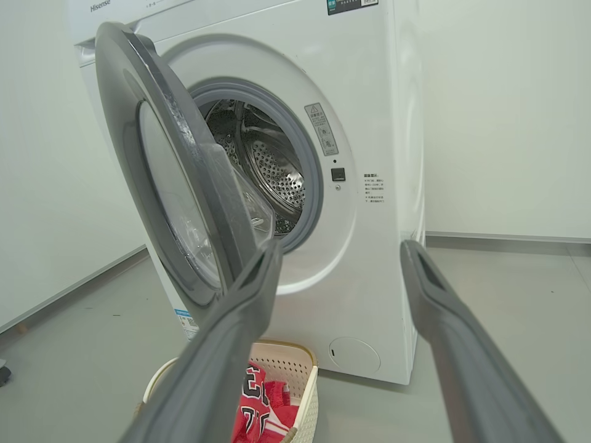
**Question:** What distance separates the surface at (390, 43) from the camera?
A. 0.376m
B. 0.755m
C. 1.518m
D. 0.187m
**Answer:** A

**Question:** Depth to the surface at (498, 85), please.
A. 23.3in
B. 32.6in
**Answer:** B

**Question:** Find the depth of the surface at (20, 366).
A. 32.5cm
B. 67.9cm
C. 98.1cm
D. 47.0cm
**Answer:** C

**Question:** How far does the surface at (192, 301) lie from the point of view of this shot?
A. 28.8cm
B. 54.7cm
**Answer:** B

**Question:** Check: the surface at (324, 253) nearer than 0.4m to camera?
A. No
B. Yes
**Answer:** A

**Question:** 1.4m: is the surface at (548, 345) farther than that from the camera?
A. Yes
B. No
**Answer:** B

